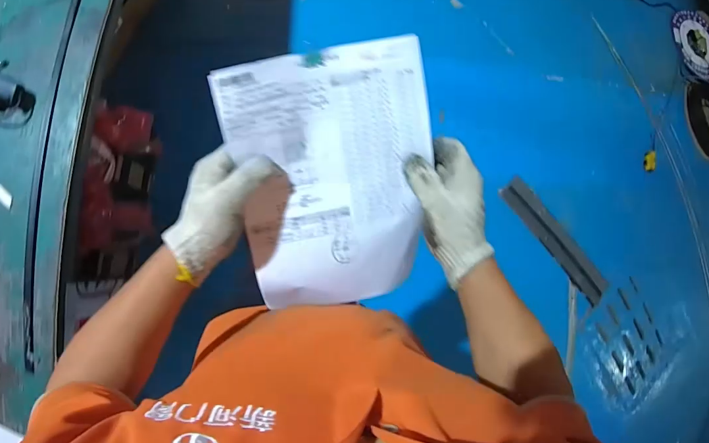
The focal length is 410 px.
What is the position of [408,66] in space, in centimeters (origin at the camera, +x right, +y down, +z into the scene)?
(5.8, -15.3, 38.5)

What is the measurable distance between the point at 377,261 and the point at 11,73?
0.744 meters

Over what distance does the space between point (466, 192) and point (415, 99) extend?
10.9cm

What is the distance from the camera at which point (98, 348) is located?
31.7 centimetres

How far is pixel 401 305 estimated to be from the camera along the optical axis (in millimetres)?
1396

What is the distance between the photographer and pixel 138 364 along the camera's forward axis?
0.341 metres

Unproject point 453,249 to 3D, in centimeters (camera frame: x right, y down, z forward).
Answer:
(10.4, 3.1, 41.3)

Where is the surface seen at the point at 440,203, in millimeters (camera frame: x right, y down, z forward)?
(88, -16, 407)

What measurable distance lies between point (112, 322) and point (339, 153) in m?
0.285

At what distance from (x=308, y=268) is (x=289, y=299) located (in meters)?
0.061

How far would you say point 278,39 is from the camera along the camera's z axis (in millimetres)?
1402

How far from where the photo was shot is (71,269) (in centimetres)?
78.9

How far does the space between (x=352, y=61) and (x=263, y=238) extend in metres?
0.206

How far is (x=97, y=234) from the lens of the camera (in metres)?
0.906

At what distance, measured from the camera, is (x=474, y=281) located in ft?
1.368

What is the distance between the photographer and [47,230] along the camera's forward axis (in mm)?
532

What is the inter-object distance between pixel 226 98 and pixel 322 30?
1208 mm

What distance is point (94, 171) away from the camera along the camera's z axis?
33.50 inches
